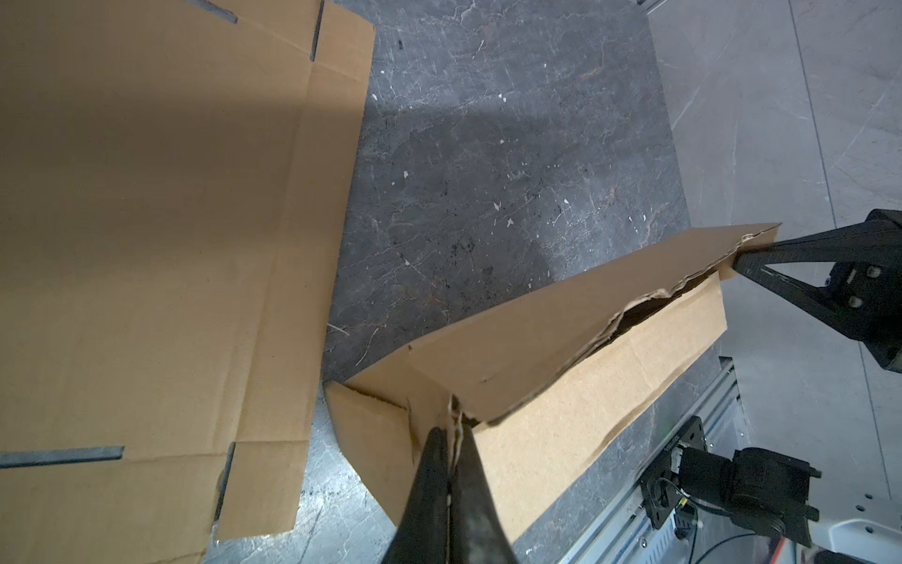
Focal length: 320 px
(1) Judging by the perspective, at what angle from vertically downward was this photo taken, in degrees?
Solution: 33
